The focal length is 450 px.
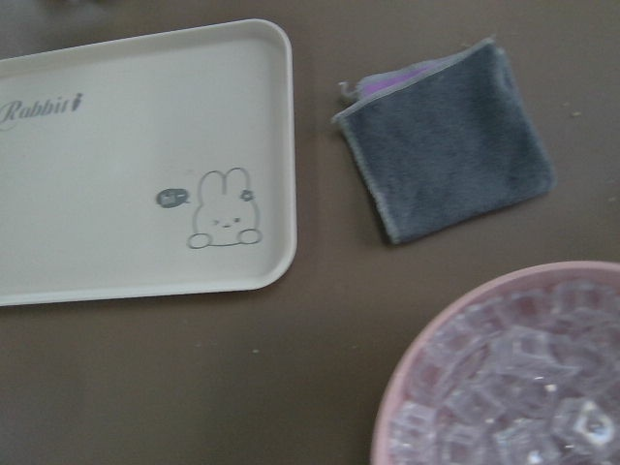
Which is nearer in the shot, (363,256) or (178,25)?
(363,256)

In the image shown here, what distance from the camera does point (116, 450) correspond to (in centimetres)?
35.7

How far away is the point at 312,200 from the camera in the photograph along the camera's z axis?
14.15 inches

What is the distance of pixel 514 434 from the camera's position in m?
0.270

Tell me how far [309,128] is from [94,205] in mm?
198

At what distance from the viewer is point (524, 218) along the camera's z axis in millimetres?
339

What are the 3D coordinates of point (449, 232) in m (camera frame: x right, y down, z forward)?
(0.107, 0.002, 0.344)

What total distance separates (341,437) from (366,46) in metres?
0.312

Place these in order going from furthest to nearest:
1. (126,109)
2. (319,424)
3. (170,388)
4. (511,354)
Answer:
(126,109), (170,388), (319,424), (511,354)

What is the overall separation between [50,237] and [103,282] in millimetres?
66

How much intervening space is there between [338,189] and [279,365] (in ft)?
0.479

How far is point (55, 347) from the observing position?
37.7 centimetres

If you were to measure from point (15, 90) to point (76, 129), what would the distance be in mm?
77

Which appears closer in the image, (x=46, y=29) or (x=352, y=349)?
(x=352, y=349)

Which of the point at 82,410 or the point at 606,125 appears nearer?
the point at 606,125

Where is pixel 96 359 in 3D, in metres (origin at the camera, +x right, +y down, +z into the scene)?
(-0.178, 0.107, 0.370)

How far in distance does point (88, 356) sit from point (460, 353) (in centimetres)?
29.5

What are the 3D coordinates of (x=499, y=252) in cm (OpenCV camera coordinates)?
(14.2, 1.6, 33.8)

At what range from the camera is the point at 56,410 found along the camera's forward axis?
369 mm

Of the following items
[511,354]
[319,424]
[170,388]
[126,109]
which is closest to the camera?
[511,354]

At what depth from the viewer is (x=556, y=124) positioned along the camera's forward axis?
34.5cm

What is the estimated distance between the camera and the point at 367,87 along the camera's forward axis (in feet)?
1.177

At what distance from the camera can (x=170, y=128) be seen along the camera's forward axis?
0.388 m
